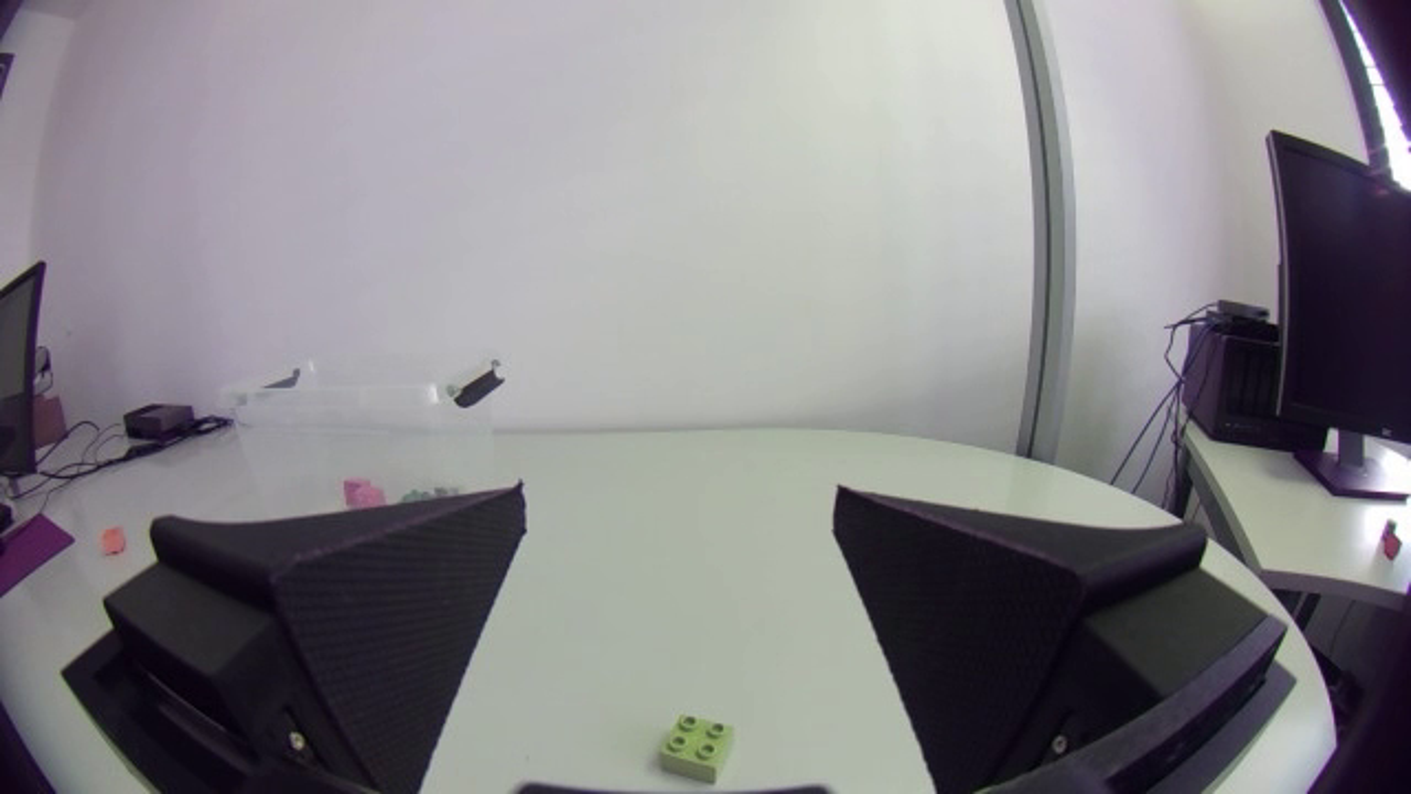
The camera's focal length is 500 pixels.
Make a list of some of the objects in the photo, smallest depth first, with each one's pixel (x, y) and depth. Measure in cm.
- light green toy brick: [695, 748], 20.8 cm
- clear plastic box: [307, 431], 34.2 cm

